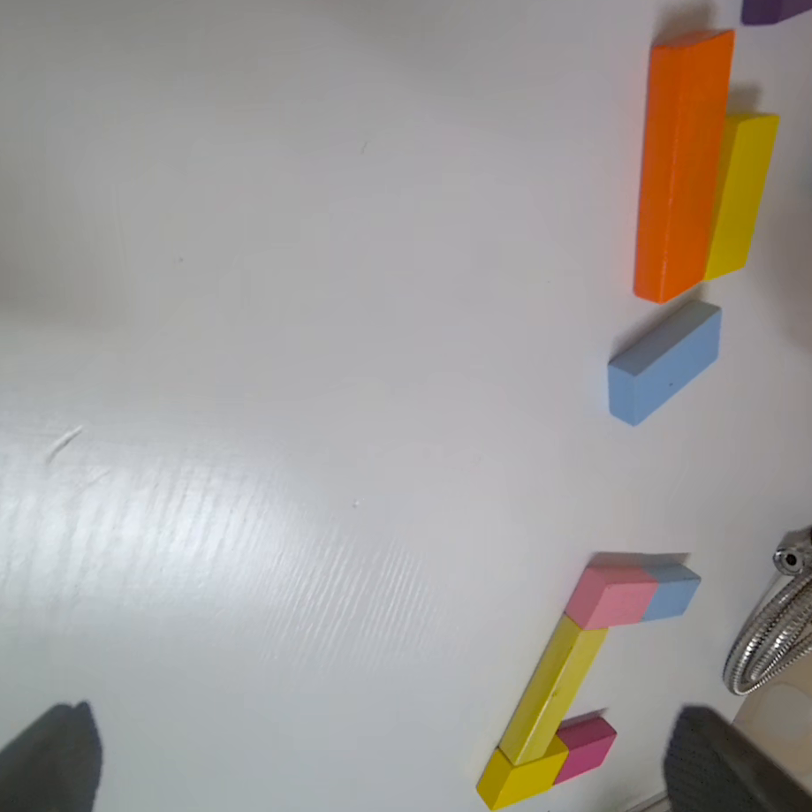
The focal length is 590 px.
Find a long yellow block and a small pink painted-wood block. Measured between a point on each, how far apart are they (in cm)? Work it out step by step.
Long yellow block: pixel (576, 644), depth: about 32.5 cm
Small pink painted-wood block: pixel (588, 737), depth: about 39.9 cm
Offset in the image plane: about 9.3 cm
Depth offset = 39.9 - 32.5 = 7.4 cm
Distance = sqrt(offset in the image plane^2 + depth offset^2) = sqrt(9.3^2 + 7.4^2) = 11.9 cm
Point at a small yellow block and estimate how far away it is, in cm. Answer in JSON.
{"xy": [747, 136], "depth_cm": 23.1}
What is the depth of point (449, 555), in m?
0.25
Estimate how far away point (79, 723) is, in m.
0.09
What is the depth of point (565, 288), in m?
0.23
